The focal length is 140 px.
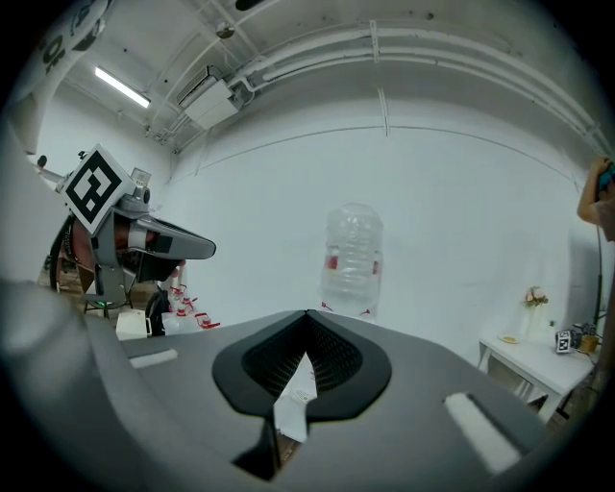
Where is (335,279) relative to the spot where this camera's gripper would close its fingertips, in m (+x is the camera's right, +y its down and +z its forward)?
(0.116, 0.103, 0.464)

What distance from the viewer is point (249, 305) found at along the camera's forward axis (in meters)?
0.98

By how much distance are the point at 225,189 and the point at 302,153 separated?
0.91 metres

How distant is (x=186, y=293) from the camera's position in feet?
4.34

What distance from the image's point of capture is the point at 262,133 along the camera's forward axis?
1.39 m

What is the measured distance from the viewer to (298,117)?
4.026 ft

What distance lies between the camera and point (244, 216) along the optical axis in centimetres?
117.4

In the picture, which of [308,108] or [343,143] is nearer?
[343,143]

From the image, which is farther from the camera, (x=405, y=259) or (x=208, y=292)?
(x=208, y=292)

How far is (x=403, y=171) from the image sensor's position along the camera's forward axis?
764 millimetres

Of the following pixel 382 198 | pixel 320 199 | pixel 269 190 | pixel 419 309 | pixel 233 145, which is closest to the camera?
pixel 419 309

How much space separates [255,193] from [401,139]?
3.994ft

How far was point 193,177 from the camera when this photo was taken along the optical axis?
1891 mm

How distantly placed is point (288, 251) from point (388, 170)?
0.83 metres

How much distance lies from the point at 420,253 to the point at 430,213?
23.3cm

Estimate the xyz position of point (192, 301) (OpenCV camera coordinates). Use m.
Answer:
(-1.029, 0.538, 1.030)

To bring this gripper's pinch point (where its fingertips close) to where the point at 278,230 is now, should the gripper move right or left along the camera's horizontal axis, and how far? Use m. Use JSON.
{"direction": "left", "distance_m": 0.210}

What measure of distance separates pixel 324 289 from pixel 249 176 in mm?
1241

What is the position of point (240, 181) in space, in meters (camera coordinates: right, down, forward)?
(-0.679, -0.592, 1.311)

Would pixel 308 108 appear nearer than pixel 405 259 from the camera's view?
No

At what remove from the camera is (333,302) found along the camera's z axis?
581 millimetres

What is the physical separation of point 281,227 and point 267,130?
48.35 inches

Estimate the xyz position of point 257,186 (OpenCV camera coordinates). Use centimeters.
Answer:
(-45.5, -47.1, 119.3)

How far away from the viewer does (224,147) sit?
1.68 meters

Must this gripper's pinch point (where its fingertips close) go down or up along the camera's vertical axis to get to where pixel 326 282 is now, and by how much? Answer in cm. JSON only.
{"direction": "down", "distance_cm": 12.5}

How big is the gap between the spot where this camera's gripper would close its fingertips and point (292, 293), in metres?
0.82

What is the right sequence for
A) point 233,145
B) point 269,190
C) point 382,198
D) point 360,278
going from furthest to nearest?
point 233,145
point 269,190
point 382,198
point 360,278
